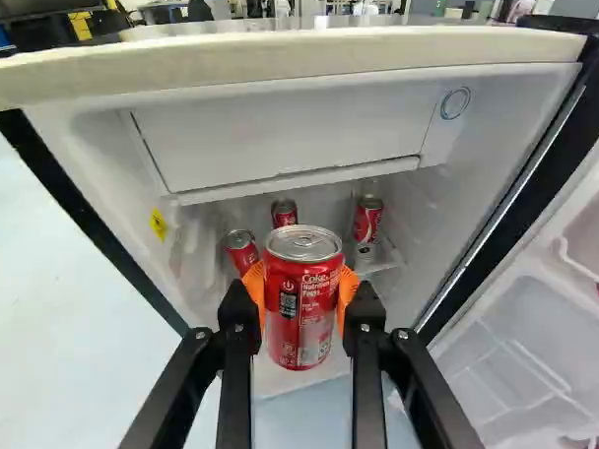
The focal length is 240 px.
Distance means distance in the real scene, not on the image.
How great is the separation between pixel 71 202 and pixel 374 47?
0.252 meters

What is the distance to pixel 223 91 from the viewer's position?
158 millimetres

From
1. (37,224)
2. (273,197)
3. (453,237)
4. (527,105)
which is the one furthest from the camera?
(37,224)

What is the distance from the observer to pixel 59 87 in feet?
0.449

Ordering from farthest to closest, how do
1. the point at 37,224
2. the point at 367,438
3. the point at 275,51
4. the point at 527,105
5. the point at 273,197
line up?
the point at 37,224 > the point at 273,197 > the point at 527,105 > the point at 275,51 > the point at 367,438

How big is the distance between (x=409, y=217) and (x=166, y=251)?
41.8 centimetres

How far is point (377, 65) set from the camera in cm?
16.6

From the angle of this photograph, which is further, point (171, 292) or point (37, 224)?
point (37, 224)

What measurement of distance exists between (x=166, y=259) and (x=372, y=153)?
0.276 meters

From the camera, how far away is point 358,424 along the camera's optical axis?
0.267ft

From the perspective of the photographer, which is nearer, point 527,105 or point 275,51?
point 275,51

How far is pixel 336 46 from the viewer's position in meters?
0.155

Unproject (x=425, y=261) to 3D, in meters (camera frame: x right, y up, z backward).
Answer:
(0.236, -0.070, -0.436)

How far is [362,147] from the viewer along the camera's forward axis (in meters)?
0.288

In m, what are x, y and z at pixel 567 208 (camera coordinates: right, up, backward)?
(0.237, 0.015, -0.198)

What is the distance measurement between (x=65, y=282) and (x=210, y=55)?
1.250 metres

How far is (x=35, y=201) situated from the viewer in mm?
1411

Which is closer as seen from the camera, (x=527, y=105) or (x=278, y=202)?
(x=527, y=105)

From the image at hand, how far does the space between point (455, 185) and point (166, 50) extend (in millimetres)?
370

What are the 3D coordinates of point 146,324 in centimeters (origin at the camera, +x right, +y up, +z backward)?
(-52.4, -34.3, -80.1)

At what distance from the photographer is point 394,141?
0.296 meters

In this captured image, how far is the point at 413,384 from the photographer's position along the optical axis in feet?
0.335

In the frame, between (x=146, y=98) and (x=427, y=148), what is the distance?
1.051 feet
